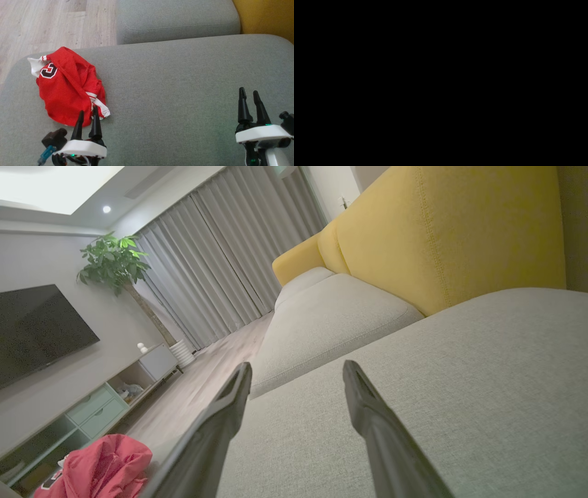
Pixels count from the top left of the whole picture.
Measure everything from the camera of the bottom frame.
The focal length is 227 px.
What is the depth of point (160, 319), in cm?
352.6
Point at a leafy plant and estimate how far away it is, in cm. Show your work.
Location: (115, 258)
Edges: (110, 290), (118, 239)
Size in the image = √((118 - 110)² + (290 - 239)²) = 52 px
True size ≈ 66.2 cm
Depth = focal length · true size / size in the image = 227 · 66.2 / 52 = 289.0 cm
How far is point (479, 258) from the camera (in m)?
0.48
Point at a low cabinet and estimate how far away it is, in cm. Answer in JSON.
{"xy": [115, 392], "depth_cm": 209.0}
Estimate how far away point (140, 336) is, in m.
3.06
